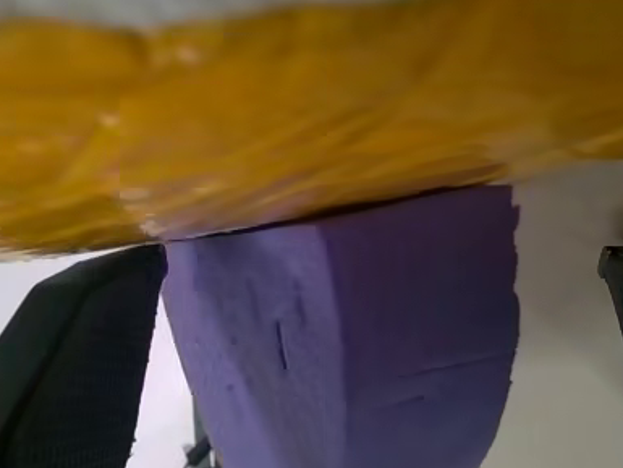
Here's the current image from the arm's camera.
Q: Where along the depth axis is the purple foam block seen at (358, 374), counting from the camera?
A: 72 mm
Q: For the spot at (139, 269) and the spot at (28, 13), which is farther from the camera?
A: The spot at (139, 269)
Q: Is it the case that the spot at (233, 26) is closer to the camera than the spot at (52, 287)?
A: Yes
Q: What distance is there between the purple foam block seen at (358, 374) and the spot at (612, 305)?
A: 52 mm
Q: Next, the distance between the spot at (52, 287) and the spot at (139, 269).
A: 15 mm
